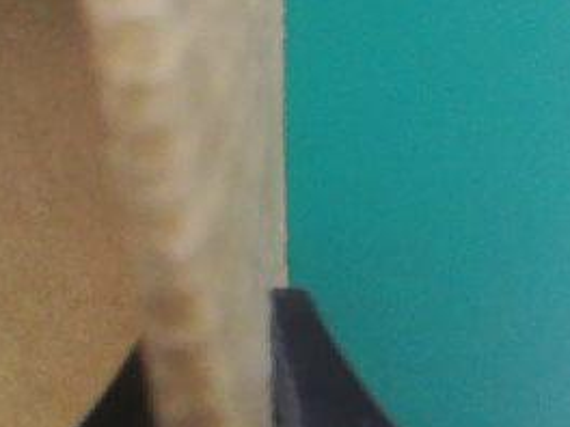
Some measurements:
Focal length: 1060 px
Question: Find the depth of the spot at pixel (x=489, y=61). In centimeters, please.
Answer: Roughly 64.4 centimeters from the viewpoint.

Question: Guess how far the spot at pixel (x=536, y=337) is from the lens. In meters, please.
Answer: 0.549 meters or so.

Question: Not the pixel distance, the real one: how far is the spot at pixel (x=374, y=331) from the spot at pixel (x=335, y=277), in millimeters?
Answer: approx 42 millimeters

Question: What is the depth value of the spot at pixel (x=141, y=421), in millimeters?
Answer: The spot at pixel (x=141, y=421) sits about 91 millimeters away.

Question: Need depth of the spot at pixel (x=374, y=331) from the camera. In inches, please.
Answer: I'd estimate 23.1 inches.

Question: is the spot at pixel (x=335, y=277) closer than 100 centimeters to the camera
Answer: yes

